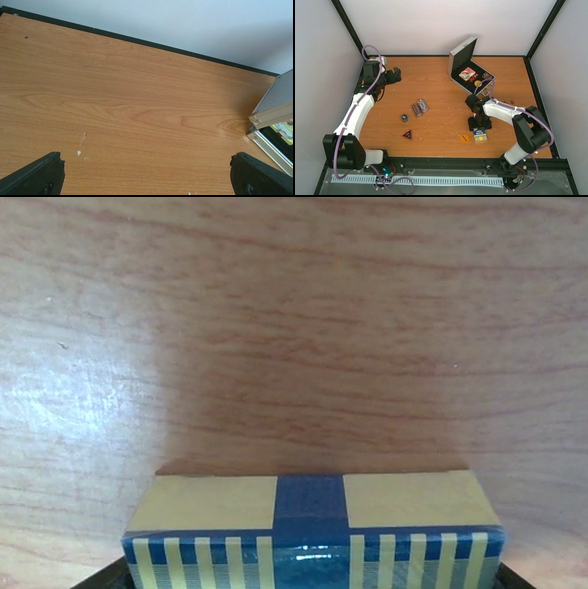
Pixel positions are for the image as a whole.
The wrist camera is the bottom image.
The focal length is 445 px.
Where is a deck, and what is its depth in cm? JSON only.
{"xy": [314, 526], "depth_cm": 7.6}
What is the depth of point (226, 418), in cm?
8.4
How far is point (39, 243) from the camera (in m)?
0.068
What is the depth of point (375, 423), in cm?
8.5
